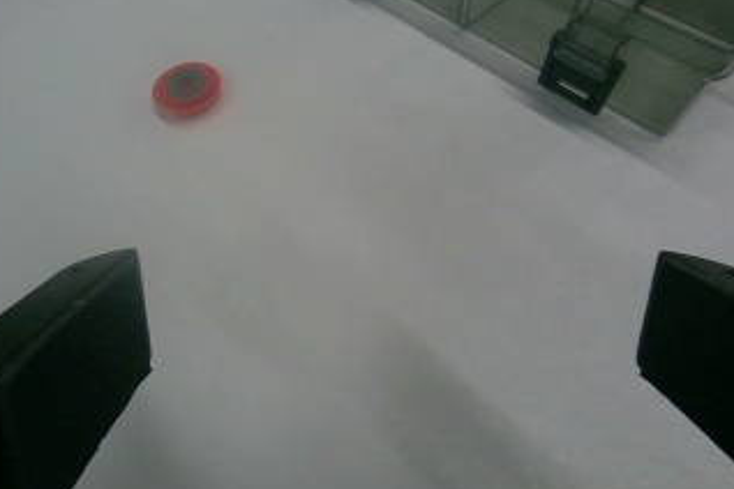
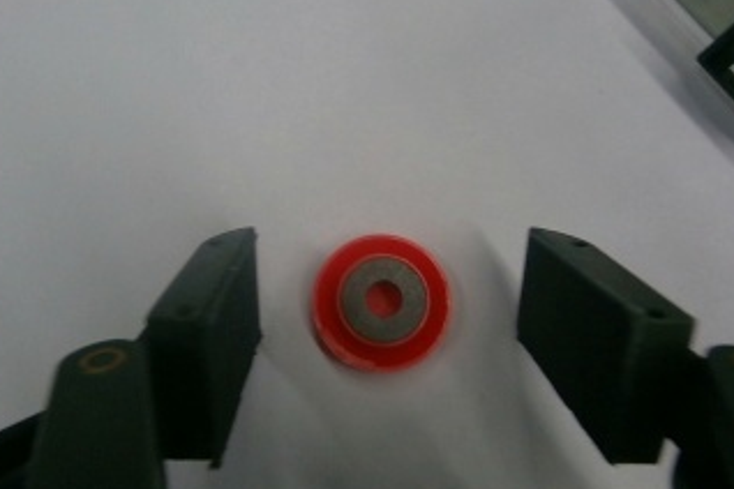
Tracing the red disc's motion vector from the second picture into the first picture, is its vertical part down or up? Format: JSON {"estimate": "up"}
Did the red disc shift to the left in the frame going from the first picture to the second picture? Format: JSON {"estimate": "no"}
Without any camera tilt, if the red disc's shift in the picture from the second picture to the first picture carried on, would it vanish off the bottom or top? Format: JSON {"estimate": "top"}
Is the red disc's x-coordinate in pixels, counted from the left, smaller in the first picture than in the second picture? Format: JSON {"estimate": "yes"}
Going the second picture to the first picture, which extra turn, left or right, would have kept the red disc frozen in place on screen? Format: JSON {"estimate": "left"}
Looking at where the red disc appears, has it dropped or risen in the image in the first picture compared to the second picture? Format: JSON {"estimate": "risen"}
